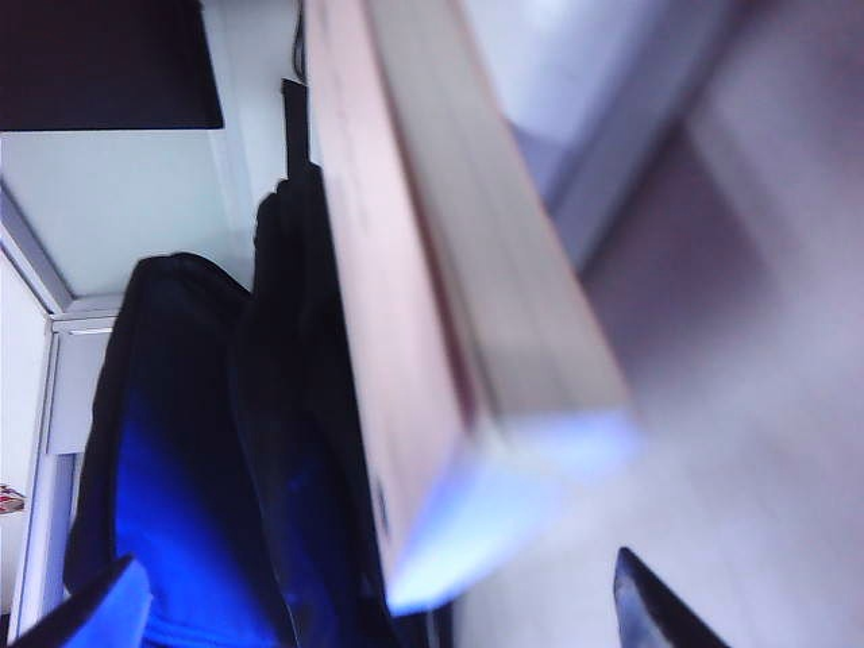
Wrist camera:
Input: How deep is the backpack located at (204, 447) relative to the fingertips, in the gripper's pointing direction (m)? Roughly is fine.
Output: 0.27m
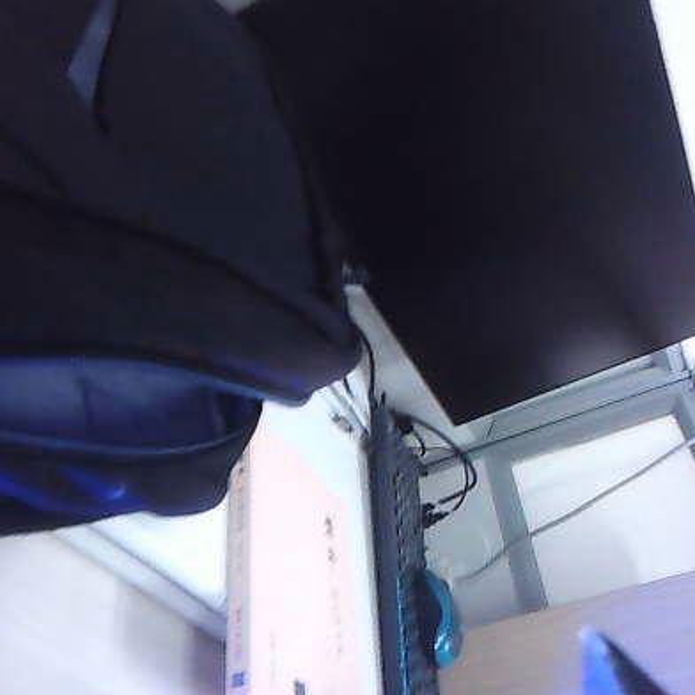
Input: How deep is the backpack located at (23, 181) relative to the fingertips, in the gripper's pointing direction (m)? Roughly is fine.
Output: 0.19m
